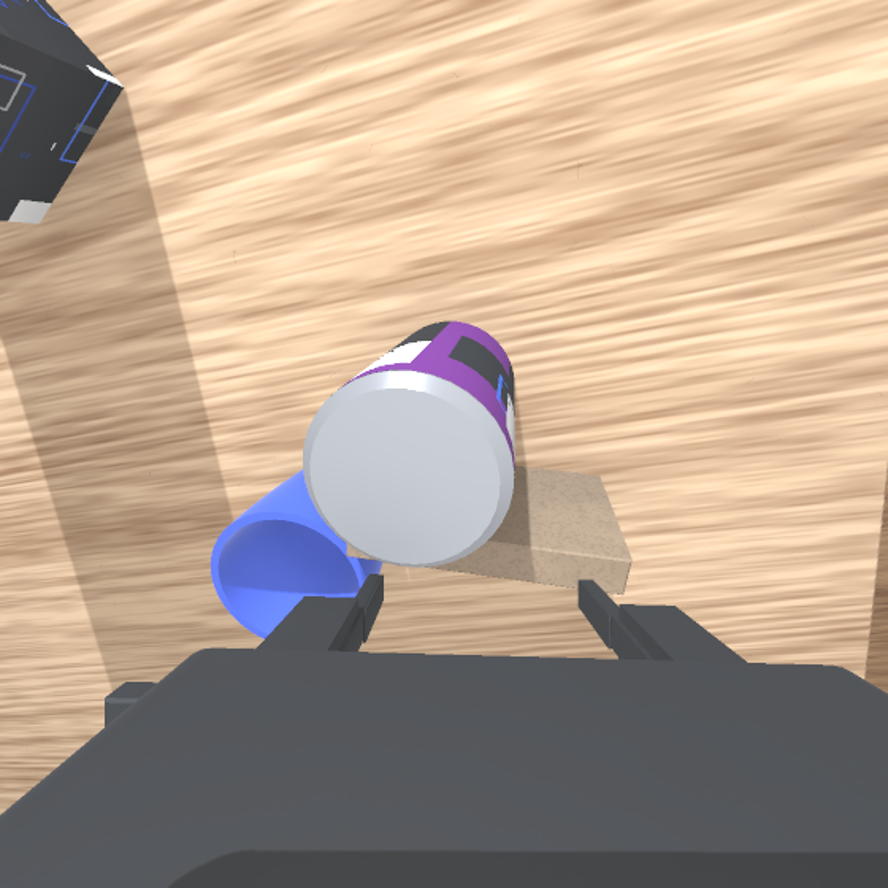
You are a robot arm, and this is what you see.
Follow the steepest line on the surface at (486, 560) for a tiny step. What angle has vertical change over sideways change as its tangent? 0°
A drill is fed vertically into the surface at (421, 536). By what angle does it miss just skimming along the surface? 90°
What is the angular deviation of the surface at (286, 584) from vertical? 4°
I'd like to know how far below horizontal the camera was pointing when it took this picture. 67°
